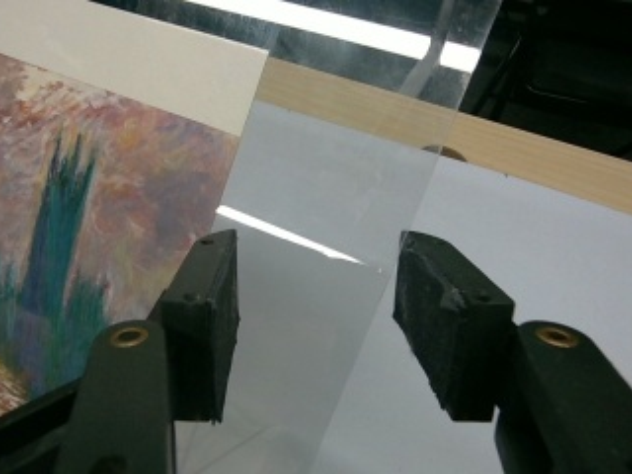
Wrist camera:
In this picture, how far from the camera is the spot at pixel (546, 105), in inches? Number only.

36

Distance from camera: which is greater, the spot at pixel (14, 198) or the spot at pixel (589, 133)?

spot at pixel (589, 133)

Figure out whether the spot at pixel (36, 170) or the spot at pixel (587, 358) is nearer the camera.

spot at pixel (587, 358)

